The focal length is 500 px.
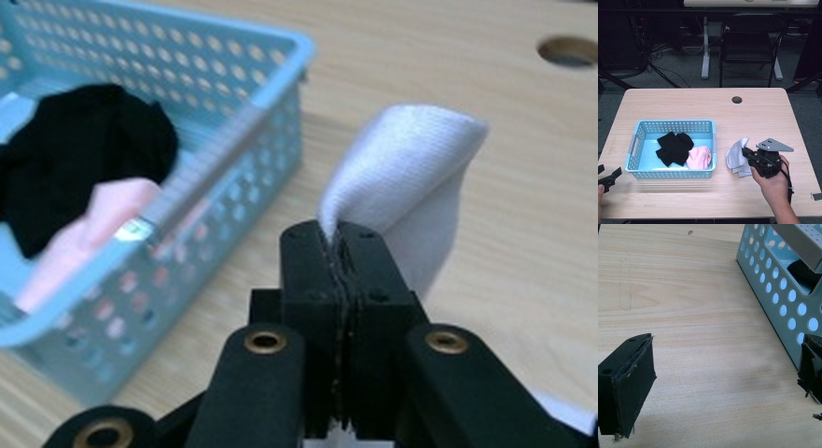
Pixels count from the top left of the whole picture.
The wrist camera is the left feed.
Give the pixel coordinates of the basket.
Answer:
(257, 141)

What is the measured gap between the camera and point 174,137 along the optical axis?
0.34 m

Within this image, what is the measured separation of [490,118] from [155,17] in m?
0.23

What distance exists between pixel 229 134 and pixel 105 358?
0.11 m

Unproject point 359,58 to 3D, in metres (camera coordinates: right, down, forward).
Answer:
(0.048, -0.133, 0.407)

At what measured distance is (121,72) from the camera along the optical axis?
1.197ft

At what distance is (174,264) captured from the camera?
23.1 centimetres

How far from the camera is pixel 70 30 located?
0.36 meters

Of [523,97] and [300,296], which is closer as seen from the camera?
[300,296]

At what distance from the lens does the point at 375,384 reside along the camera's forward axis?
7.8 cm

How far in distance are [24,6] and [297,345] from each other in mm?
408

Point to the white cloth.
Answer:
(407, 178)

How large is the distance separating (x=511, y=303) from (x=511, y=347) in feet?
0.08

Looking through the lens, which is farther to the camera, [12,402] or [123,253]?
[12,402]

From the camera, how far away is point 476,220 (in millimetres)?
286

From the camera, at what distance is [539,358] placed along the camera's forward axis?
229mm

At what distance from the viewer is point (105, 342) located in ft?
0.68

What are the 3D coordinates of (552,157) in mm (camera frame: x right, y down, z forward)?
(157, -40, 314)

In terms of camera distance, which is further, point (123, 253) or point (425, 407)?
point (123, 253)
